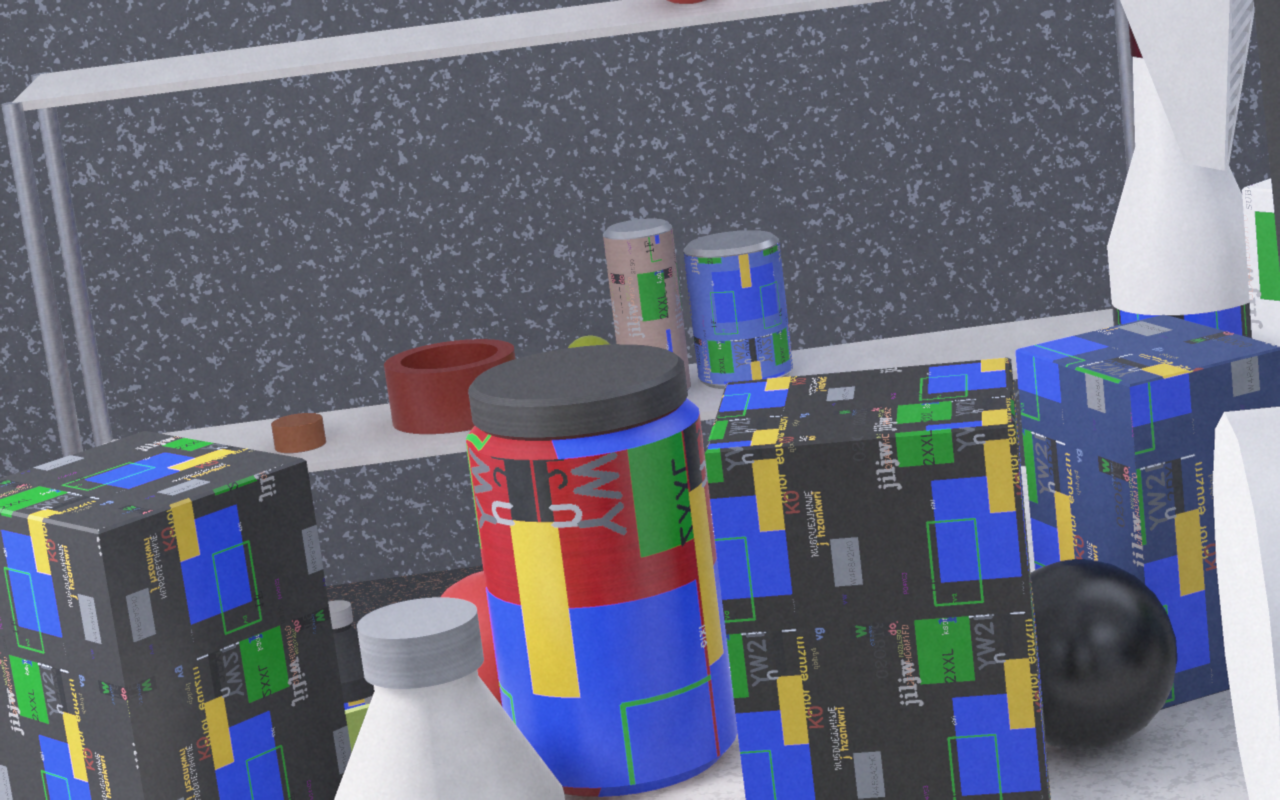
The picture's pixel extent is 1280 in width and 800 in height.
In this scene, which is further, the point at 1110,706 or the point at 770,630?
the point at 1110,706

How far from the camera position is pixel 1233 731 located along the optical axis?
1029mm

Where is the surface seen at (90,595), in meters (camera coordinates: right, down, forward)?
(-0.138, 0.049, 0.737)

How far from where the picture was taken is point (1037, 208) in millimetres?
3817

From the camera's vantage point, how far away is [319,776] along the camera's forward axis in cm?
78.5

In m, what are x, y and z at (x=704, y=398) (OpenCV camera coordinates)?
(0.049, -0.001, 2.230)

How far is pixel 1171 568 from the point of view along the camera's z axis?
1.046m

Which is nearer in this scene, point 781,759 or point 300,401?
point 781,759

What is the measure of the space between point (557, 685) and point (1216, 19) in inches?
13.61

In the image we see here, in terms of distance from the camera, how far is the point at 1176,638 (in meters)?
1.053

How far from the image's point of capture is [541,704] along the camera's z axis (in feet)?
3.390

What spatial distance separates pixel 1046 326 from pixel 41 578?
1642mm

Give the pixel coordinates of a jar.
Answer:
(602,566)

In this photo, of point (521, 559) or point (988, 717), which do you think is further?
point (521, 559)

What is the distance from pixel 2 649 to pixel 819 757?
8.73 inches

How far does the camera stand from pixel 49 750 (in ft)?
2.532

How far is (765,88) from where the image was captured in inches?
147.88

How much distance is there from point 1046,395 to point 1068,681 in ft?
0.421
